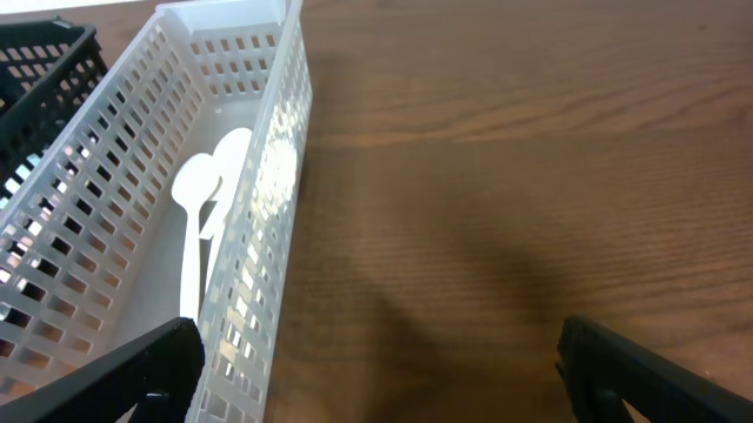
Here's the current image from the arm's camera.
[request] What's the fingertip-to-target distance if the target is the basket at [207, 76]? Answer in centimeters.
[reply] approx. 33.2 cm
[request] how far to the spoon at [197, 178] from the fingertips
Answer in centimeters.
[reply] approx. 25.2 cm
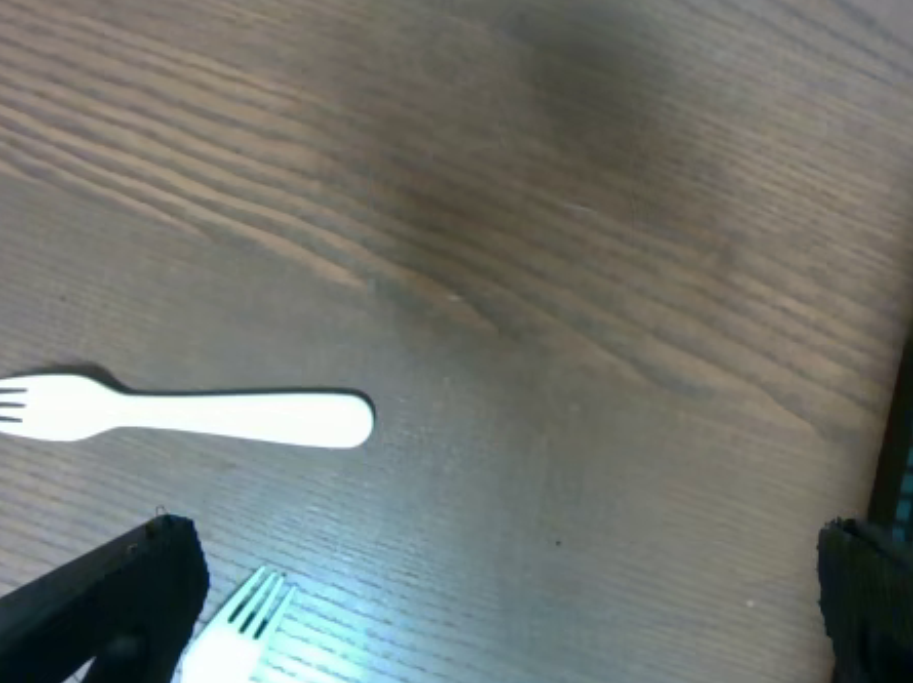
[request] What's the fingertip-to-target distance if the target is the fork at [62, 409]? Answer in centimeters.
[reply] approx. 25.6 cm
